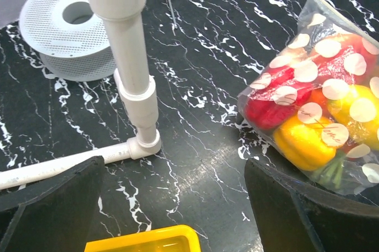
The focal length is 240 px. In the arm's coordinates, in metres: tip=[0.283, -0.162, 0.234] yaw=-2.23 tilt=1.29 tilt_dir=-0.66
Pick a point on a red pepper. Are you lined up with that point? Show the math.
Red pepper: at (273, 107)
Spot straight below the gripper: (174, 205)
Offset right in the picture ≈ 0.131 m
Offset up in the picture ≈ 0.115 m
Picture right, in the arm's axes = (cos(yaw), sin(yaw)) = (cos(-2.23), sin(-2.23)) = (-0.612, -0.790)
Picture up, in the arm's axes = (-sin(yaw), cos(yaw)) = (0.790, -0.612)
Move = offset right · picture right + offset up · picture up = 0.131 · (-0.612, -0.790) + 0.115 · (0.790, -0.612) = (0.011, -0.174) m
Goal = tip + move = (0.283, -0.162) + (0.011, -0.174) = (0.294, -0.336) m
Length of the move = √(0.011² + (-0.174)²) = 0.174 m
Lined up (within 0.02 m)? 0.174 ≥ 0.02, so no
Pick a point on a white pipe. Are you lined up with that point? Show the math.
White pipe: at (133, 82)
Spot straight below the gripper: (174, 205)
Offset right in the picture ≈ -0.035 m
Offset up in the picture ≈ 0.076 m
Picture right, in the arm's axes = (cos(yaw), sin(yaw)) = (cos(-2.23), sin(-2.23)) = (-0.612, -0.790)
Picture up, in the arm's axes = (-sin(yaw), cos(yaw)) = (0.790, -0.612)
Move = offset right · picture right + offset up · picture up = -0.035 · (-0.612, -0.790) + 0.076 · (0.790, -0.612) = (0.081, -0.019) m
Goal = tip + move = (0.283, -0.162) + (0.081, -0.019) = (0.364, -0.181) m
Length of the move = √(0.081² + (-0.019)²) = 0.083 m
Lined up (within 0.02 m)? 0.083 ≥ 0.02, so no
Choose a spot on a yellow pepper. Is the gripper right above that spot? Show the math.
Yellow pepper: at (303, 143)
Spot straight below the gripper: (174, 205)
Offset right in the picture ≈ 0.172 m
Offset up in the picture ≈ 0.071 m
Picture right, in the arm's axes = (cos(yaw), sin(yaw)) = (cos(-2.23), sin(-2.23)) = (-0.612, -0.790)
Picture up, in the arm's axes = (-sin(yaw), cos(yaw)) = (0.790, -0.612)
Move = offset right · picture right + offset up · picture up = 0.172 · (-0.612, -0.790) + 0.071 · (0.790, -0.612) = (-0.049, -0.179) m
Goal = tip + move = (0.283, -0.162) + (-0.049, -0.179) = (0.234, -0.341) m
Length of the move = √((-0.049)² + (-0.179)²) = 0.186 m
Lined up (within 0.02 m)? 0.186 ≥ 0.02, so no
